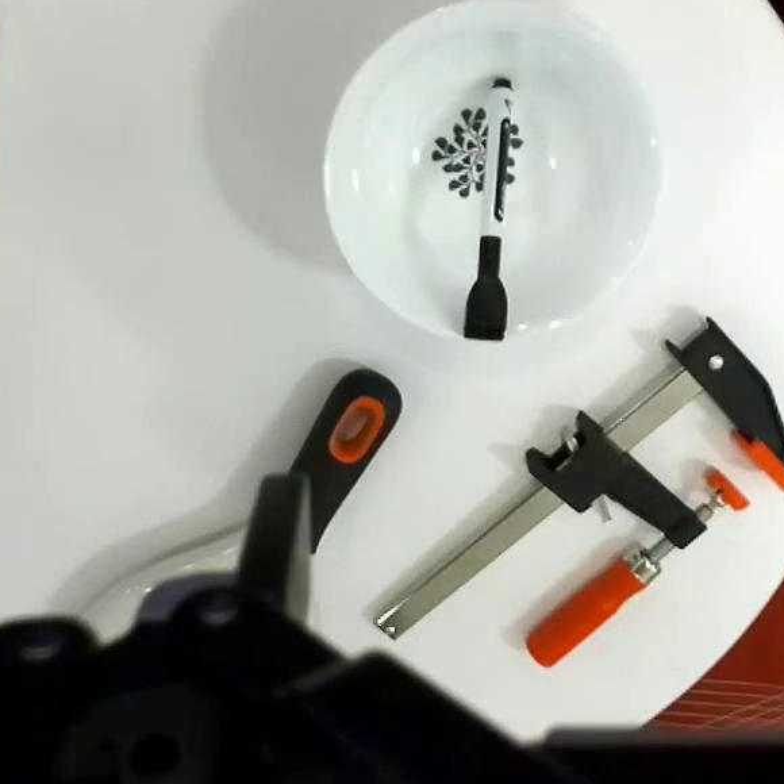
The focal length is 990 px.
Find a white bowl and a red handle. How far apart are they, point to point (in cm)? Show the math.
White bowl: pixel (596, 206), depth ≈ 48.2 cm
Red handle: pixel (590, 614), depth ≈ 58.0 cm
Gap in the image plane ≈ 22.1 cm
Depth gap = 58.0 - 48.2 = 9.8 cm
Straight-line distance = √(gap in the image plane² + depth gap²) = √(22.1² + 9.8²) = 24.2 cm
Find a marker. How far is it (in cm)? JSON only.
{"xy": [495, 180], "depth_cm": 47.7}
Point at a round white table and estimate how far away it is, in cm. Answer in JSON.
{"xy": [123, 315], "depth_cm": 50.0}
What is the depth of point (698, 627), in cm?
60.9
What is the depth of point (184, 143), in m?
0.47
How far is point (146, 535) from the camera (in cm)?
55.4
